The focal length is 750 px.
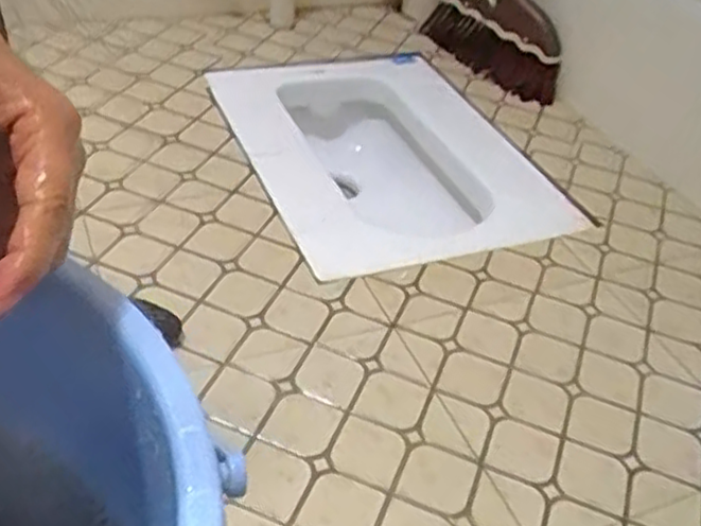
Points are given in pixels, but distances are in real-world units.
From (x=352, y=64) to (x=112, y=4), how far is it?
1.488 feet

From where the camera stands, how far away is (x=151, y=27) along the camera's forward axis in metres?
1.343

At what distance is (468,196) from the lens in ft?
3.883

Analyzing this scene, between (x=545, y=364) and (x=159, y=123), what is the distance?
661 millimetres

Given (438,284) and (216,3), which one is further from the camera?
(216,3)

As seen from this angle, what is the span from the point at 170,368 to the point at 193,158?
805 mm

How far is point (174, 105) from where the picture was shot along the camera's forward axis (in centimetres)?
116.8

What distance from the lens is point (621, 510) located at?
28.30 inches

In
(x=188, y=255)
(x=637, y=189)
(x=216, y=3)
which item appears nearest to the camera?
(x=188, y=255)

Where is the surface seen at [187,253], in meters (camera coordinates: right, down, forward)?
(-0.203, -0.011, 0.931)

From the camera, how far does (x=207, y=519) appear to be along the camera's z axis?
0.873ft

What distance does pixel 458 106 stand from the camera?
1226 millimetres

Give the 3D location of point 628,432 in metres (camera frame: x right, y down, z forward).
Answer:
(0.293, 0.179, 0.791)

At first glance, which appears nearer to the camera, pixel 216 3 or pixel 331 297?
pixel 331 297

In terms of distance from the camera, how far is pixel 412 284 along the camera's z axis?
3.026 feet

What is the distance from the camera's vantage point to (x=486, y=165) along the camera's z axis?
3.804 feet

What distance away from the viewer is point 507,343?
0.887 metres

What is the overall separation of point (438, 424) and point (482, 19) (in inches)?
30.80

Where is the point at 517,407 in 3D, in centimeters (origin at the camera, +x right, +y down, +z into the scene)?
(17.8, 15.4, 80.0)

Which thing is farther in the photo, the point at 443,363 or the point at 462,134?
the point at 462,134

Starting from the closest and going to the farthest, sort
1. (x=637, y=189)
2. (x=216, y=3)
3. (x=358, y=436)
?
(x=358, y=436) → (x=637, y=189) → (x=216, y=3)

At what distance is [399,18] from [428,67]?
199 mm

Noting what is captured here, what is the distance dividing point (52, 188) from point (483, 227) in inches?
36.93
